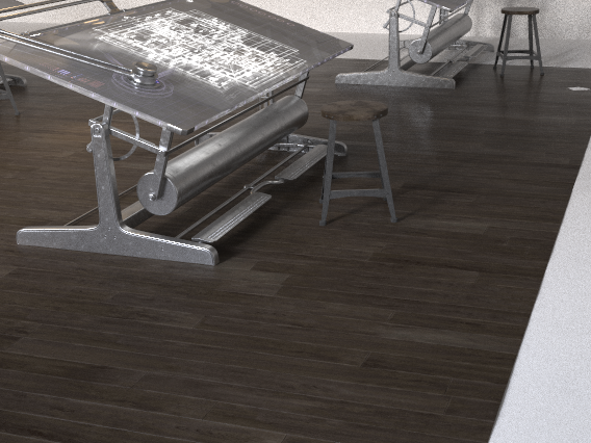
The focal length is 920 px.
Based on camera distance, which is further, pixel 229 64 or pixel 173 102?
pixel 229 64

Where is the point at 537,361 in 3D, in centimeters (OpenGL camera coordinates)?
(80, -47, -300)

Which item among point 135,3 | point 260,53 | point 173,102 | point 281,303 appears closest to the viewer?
point 281,303

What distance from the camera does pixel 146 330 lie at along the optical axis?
3.39m

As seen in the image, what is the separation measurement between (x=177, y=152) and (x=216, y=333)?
249cm

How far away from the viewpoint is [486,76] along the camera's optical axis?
750 centimetres

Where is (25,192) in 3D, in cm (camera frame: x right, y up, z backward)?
(-141, 15, -501)

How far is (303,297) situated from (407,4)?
6722 mm

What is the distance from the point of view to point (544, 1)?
913 cm

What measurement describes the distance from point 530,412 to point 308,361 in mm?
771

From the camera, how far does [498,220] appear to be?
168 inches

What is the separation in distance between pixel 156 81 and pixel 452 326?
1.64 metres

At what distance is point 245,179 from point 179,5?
1003mm

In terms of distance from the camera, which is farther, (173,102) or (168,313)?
(173,102)

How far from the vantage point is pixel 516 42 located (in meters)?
9.09

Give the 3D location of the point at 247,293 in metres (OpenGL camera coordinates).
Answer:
(-0.19, -0.28, -3.64)

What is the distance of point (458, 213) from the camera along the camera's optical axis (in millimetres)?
4403

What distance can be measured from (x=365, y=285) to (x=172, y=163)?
106 centimetres

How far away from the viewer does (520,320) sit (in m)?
3.29

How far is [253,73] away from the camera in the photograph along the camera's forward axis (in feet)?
14.5

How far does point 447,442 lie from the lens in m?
2.59

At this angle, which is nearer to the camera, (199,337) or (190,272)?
(199,337)

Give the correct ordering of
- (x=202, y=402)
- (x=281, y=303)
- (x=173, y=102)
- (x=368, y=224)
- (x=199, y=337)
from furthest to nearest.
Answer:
(x=368, y=224), (x=173, y=102), (x=281, y=303), (x=199, y=337), (x=202, y=402)
